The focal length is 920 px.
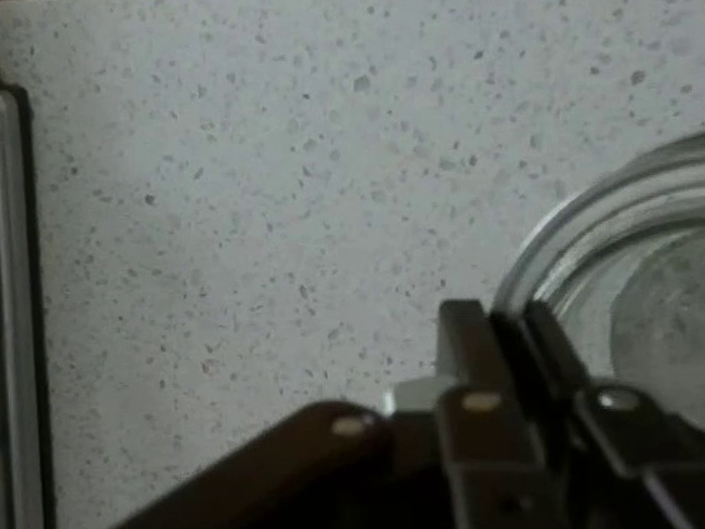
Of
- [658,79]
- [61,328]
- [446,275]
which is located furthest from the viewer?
[61,328]

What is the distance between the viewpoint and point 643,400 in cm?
13.1

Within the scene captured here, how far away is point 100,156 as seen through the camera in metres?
0.32

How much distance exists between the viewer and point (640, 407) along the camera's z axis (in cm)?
12.8

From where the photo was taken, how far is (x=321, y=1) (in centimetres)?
27.7

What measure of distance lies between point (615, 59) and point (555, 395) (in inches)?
5.36

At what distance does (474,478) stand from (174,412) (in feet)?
0.77

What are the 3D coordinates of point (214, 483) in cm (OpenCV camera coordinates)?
(-1.6, 2.6, 10.8)

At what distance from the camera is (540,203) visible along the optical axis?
10.19 inches

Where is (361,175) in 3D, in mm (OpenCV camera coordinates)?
(3, -27, 280)

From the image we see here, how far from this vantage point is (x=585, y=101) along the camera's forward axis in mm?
250

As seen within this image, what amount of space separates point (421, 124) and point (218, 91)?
0.233 ft

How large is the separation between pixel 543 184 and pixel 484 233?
0.02m

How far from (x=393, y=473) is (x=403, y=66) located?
17.2 cm

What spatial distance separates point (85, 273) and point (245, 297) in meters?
0.07

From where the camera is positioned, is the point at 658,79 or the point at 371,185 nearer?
the point at 658,79

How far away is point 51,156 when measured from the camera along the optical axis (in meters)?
0.33

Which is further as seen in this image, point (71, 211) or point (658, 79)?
point (71, 211)

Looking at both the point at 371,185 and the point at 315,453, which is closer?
the point at 315,453

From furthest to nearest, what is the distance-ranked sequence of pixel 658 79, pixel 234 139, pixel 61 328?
pixel 61 328 → pixel 234 139 → pixel 658 79

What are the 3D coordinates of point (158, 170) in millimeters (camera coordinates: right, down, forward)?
(-66, -32, 311)

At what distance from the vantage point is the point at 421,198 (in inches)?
10.75

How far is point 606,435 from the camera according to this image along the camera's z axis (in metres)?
0.12
